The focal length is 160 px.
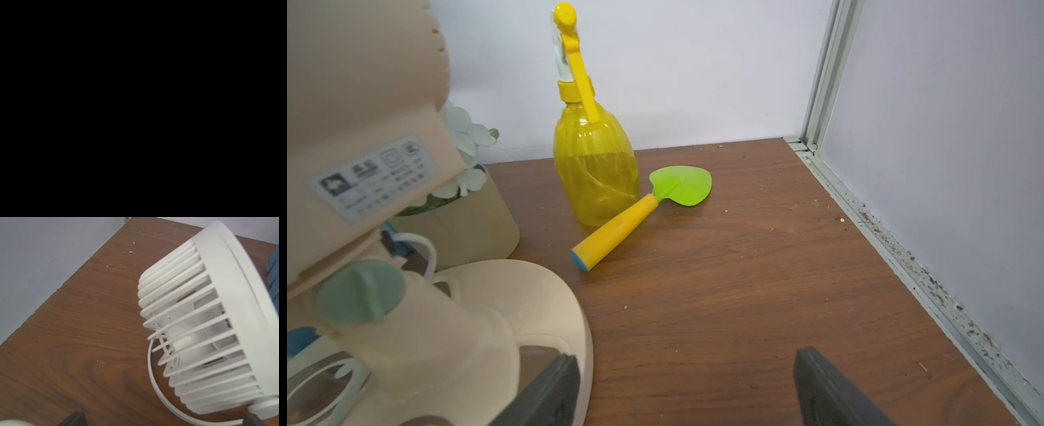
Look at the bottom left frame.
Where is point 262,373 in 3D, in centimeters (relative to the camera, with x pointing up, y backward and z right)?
(-2.9, -8.6, 7.2)

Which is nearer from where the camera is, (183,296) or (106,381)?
(183,296)

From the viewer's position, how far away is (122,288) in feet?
0.985

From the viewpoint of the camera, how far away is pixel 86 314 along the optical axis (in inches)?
10.44

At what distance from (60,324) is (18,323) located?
0.253ft

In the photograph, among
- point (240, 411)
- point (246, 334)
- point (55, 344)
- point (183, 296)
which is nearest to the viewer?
point (246, 334)

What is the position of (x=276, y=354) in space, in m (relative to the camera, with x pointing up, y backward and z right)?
(-0.017, -0.081, 0.077)

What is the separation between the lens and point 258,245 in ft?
1.195

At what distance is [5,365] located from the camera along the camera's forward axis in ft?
0.717

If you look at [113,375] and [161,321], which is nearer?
[161,321]

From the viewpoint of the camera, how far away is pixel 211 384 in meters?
0.099

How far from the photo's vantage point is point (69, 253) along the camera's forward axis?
33.8 cm

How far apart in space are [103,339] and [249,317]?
18.8 cm

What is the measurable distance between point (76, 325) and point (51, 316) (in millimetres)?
44

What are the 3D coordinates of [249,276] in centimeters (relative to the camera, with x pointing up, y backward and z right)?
(2.3, -8.2, 6.2)

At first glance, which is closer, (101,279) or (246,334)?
(246,334)

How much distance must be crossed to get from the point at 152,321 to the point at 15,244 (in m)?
0.248

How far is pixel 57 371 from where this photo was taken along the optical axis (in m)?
0.209

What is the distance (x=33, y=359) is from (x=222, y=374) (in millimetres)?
219

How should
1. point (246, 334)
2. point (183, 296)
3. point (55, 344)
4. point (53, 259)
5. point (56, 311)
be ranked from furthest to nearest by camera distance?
point (53, 259) → point (56, 311) → point (55, 344) → point (183, 296) → point (246, 334)

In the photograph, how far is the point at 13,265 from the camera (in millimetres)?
258

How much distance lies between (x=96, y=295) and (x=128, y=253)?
0.142 metres

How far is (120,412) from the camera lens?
176mm
